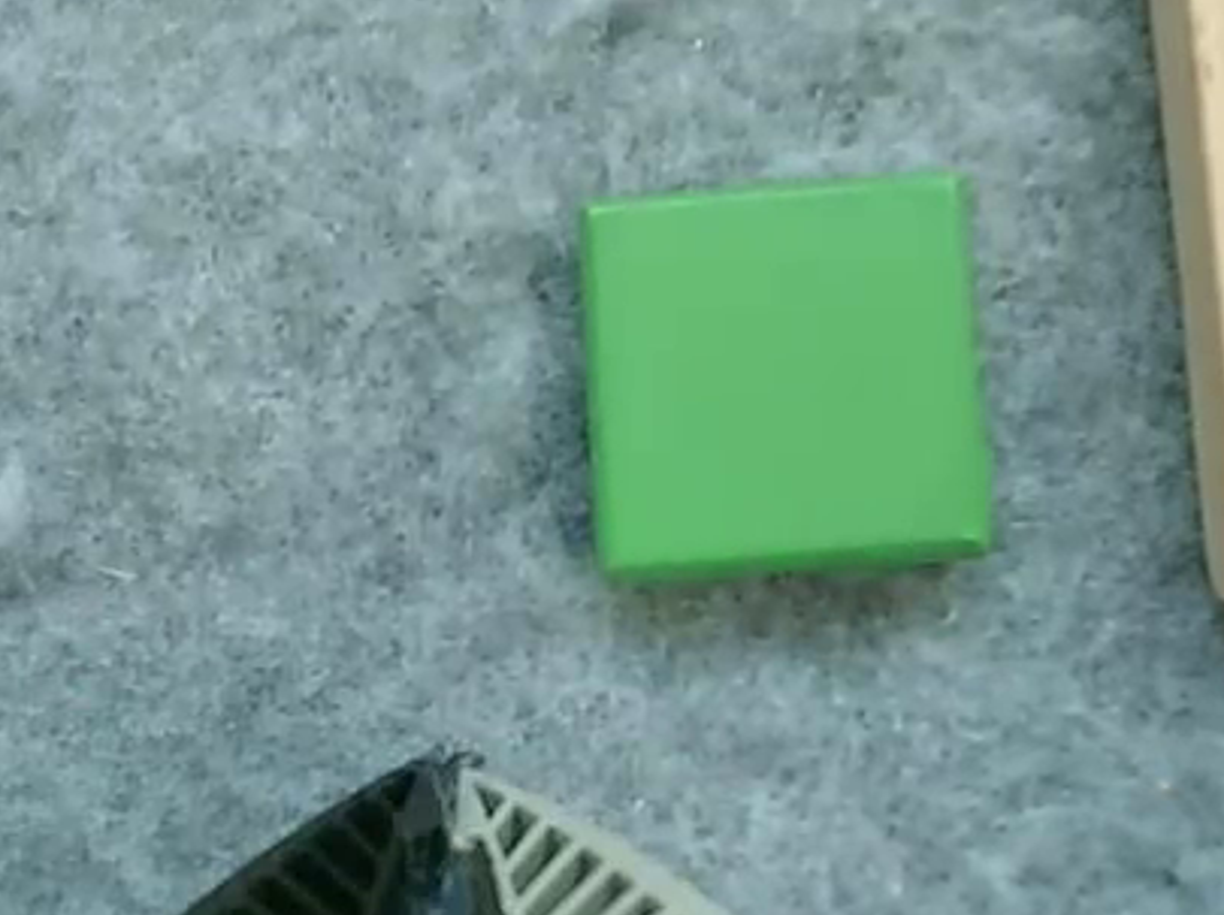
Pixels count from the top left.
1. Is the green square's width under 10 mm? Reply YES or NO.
NO
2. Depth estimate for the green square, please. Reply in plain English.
From where the picture was taken, the green square is about 122 mm away.
